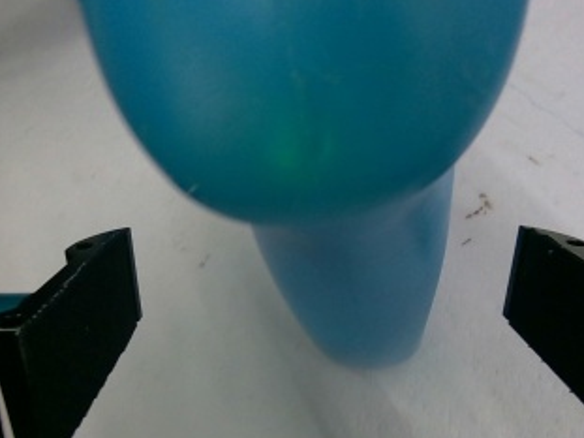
In camera coordinates, the surface at column 459, row 331 has a depth of 165 mm.
Of the surface at column 476, row 228 and the surface at column 106, row 217, the one nearer the lens is the surface at column 476, row 228.
The camera sees the surface at column 271, row 316 at a depth of 183 mm.
From the viewpoint of this photo, the surface at column 541, row 164 is 188 mm away.
